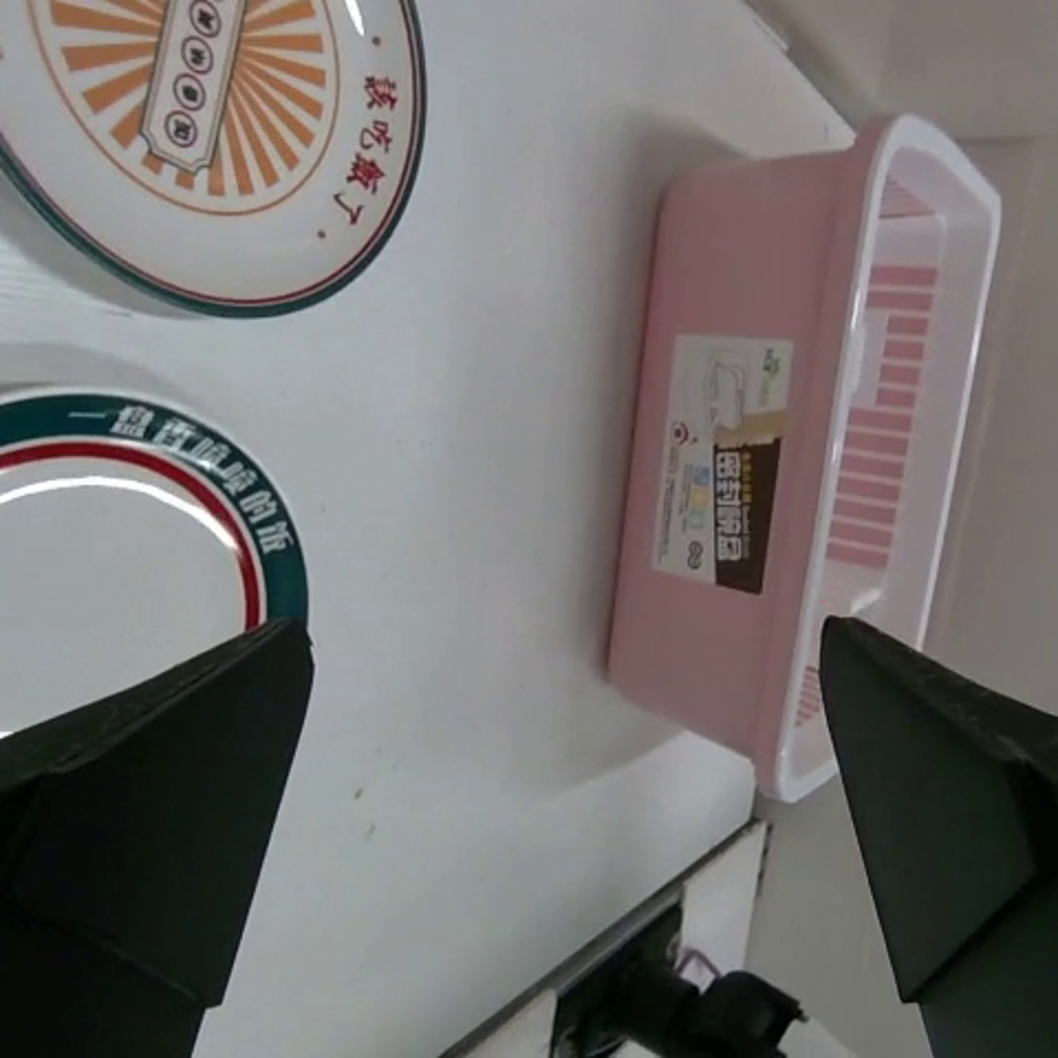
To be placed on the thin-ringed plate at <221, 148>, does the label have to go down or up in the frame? up
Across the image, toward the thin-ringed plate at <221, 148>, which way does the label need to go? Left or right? left
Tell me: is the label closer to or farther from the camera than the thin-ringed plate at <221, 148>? farther
